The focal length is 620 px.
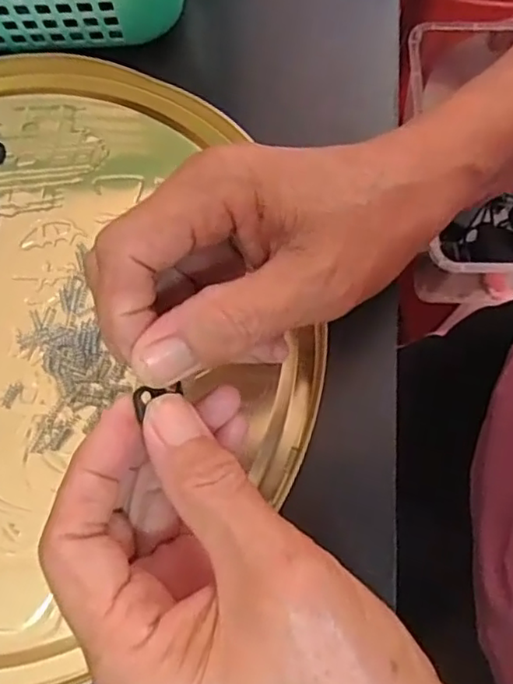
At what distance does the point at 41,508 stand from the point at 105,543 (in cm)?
10.0

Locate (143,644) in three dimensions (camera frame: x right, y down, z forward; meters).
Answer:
(-0.028, 0.073, 0.158)

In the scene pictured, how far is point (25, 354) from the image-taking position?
278 mm

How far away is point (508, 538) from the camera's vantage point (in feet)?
1.149

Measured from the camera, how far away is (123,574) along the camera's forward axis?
0.560 feet

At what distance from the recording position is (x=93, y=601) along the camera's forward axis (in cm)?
16.3

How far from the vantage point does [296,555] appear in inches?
6.55

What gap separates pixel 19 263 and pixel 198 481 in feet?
0.556

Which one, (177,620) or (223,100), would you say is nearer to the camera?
(177,620)

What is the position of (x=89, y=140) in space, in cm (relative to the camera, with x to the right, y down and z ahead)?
(-8.9, -10.6, 31.0)

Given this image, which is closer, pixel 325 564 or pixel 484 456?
pixel 325 564

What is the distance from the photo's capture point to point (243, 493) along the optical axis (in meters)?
0.176

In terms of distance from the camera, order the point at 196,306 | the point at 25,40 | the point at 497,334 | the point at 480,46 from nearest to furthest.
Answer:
the point at 196,306 < the point at 25,40 < the point at 497,334 < the point at 480,46

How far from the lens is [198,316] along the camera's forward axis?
7.29 inches

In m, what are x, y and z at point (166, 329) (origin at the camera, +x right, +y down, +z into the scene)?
(-0.028, -0.004, 0.186)

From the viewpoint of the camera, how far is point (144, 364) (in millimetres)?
185

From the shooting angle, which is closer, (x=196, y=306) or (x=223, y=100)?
(x=196, y=306)

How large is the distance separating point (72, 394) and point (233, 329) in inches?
4.69

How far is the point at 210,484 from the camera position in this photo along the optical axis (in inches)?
6.94

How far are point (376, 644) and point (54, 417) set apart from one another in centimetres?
16.4

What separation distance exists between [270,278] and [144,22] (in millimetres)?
207

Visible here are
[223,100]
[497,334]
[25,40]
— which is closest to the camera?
[25,40]

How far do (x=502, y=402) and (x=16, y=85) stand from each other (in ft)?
1.110
